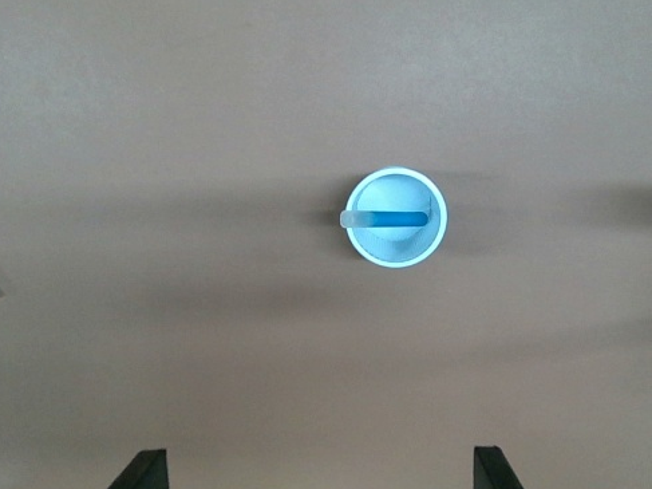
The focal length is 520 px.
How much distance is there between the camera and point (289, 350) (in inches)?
23.77

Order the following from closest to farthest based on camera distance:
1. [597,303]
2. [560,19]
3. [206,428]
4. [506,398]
[560,19], [597,303], [506,398], [206,428]

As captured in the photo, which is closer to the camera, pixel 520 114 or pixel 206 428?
pixel 520 114

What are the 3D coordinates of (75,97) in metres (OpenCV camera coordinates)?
(-0.261, -0.154, 0.561)

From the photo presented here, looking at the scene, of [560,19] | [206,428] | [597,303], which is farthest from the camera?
[206,428]

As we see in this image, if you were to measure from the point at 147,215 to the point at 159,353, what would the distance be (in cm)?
16.5

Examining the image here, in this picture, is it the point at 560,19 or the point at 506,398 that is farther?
the point at 506,398

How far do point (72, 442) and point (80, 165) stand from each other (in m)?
0.352

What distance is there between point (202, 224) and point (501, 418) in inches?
16.29

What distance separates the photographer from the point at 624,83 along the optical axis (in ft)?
1.650

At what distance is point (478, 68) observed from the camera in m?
0.514

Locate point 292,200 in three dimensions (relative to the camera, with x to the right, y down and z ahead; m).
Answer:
(-0.035, -0.047, 0.563)

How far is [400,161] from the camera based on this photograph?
1.780ft

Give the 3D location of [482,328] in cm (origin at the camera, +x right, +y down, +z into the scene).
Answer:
(17.8, 9.6, 57.5)

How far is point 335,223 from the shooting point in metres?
0.565

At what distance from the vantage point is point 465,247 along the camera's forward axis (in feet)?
1.824

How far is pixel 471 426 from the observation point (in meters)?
0.604

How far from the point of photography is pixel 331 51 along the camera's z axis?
0.525 meters

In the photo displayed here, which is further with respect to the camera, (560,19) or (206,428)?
(206,428)

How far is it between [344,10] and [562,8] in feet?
0.692

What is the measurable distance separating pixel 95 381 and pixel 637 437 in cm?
65.8

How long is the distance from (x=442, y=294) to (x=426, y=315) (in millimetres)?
31

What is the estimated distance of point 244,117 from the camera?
1.800ft
